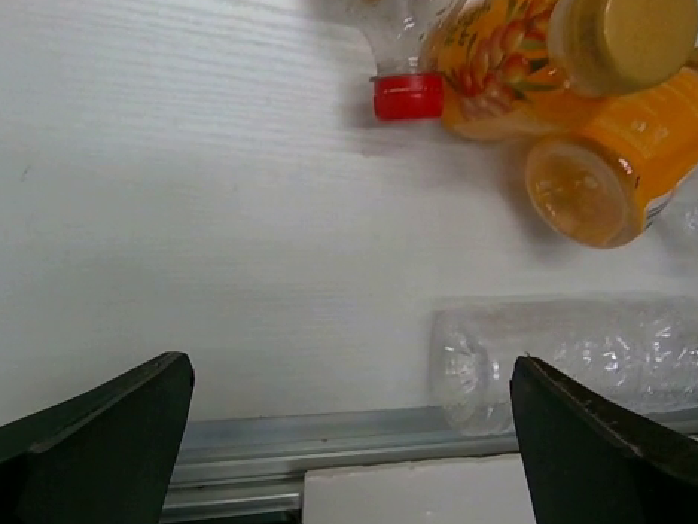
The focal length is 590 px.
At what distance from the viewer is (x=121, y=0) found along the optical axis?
9.71 inches

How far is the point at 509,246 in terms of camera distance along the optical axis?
0.311m

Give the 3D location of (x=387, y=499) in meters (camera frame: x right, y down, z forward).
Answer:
(0.021, 0.129, 0.310)

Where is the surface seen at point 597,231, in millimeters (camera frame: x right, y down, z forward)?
(117, -14, 273)

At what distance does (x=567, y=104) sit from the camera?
0.214m

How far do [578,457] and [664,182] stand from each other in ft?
0.630

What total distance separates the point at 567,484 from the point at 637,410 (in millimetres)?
230

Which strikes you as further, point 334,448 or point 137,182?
point 334,448

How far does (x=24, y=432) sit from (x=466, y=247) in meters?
0.243

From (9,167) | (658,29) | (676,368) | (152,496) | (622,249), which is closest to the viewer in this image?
(152,496)

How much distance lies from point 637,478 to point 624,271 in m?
0.287

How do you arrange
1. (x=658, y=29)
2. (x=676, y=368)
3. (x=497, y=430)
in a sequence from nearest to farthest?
1. (x=658, y=29)
2. (x=497, y=430)
3. (x=676, y=368)

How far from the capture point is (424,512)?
12.48 inches

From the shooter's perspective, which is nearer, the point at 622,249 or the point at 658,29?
the point at 658,29

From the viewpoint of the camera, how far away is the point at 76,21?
0.243 m

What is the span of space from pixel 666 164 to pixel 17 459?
25.5cm

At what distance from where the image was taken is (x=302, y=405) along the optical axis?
0.965 feet

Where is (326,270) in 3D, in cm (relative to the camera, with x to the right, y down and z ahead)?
(-1.1, 0.4, 28.7)

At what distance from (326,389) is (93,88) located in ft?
0.565

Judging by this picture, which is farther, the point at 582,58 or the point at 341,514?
the point at 341,514

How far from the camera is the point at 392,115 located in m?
0.247

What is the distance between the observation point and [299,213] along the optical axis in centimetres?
27.9

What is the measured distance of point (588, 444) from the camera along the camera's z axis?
0.094 meters
